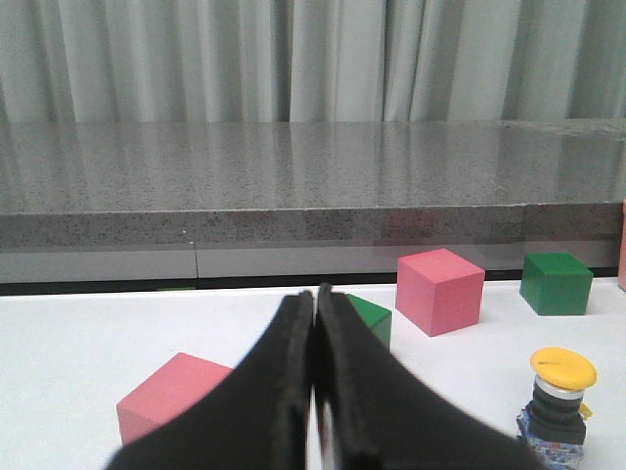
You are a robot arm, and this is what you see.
Prompt: I'm checking: the spot at (274, 89) further than 80 inches from the camera?
Response: no

Prompt: the camera and the spot at (86, 300) more than 50 inches apart?
Response: no

Prompt: How far off is the spot at (332, 24) from the spot at (176, 60)? [inches] Just the number.
Response: 14.4

Prompt: Please tell me the depth of the spot at (332, 24) as seen from the camera. [inches] Just the number.
Response: 42.5

Prompt: Tell me the distance between the spot at (86, 300) and the spot at (64, 318). [inches] Just the number.
Response: 1.5

Prompt: What's the camera depth reading for the spot at (199, 214)? [inches] Just the number.
Response: 20.5

Prompt: Which is further off, the spot at (64, 318) or the spot at (176, 60)?
Response: spot at (176, 60)

